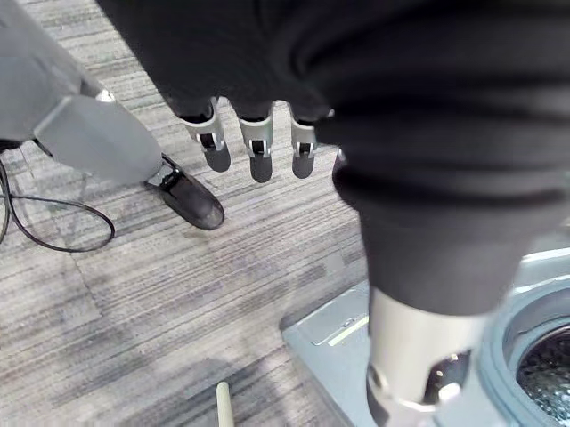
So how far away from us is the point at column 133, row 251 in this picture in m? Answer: 0.476
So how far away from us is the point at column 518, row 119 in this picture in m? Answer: 0.054
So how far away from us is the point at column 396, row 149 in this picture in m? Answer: 0.067
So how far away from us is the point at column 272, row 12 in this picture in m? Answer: 0.060
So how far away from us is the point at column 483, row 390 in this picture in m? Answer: 0.292
